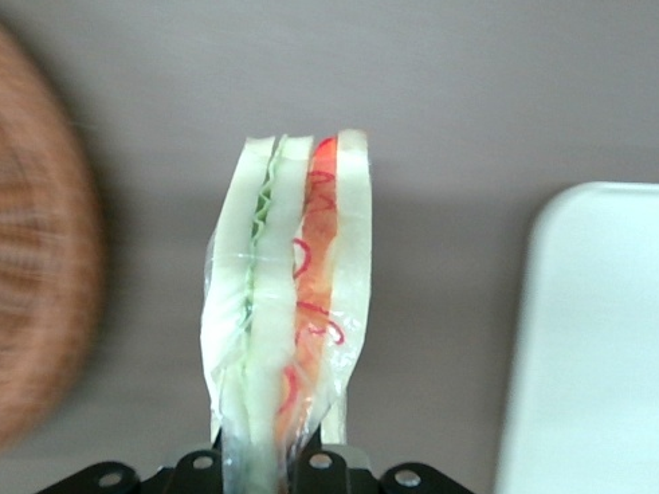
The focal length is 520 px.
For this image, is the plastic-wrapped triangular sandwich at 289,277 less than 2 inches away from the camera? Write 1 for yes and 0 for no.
0
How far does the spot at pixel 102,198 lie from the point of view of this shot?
11.6 inches
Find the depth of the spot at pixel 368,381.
12.7 inches
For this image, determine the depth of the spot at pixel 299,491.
4.1 inches
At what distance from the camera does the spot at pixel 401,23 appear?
10.9 inches
